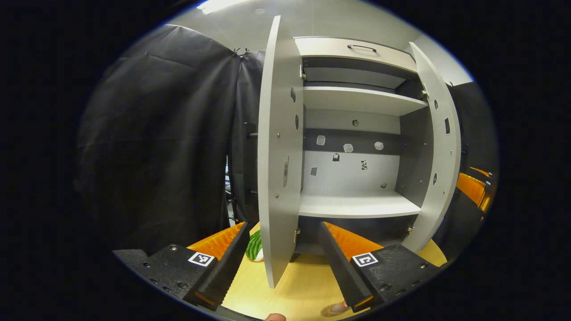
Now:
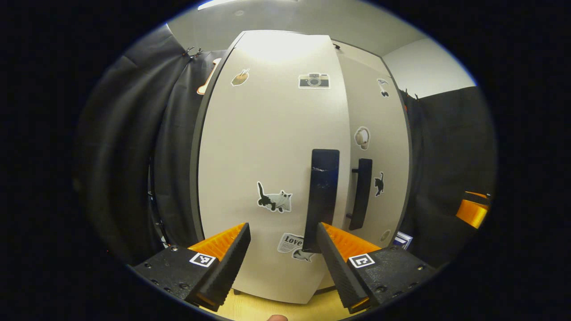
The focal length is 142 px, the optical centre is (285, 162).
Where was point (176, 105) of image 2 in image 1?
[243, 99]
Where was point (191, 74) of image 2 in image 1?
[248, 71]
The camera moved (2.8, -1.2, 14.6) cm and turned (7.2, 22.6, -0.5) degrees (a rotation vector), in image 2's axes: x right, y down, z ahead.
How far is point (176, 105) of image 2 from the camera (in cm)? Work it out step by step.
Same point in image 1: (243, 99)
Lens distortion: too large to triangulate
Estimated depth ≈ 53.9 cm
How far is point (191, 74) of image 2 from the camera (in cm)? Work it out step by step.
Same point in image 1: (248, 71)
Lens distortion: too large to triangulate
Estimated depth ≈ 57.0 cm
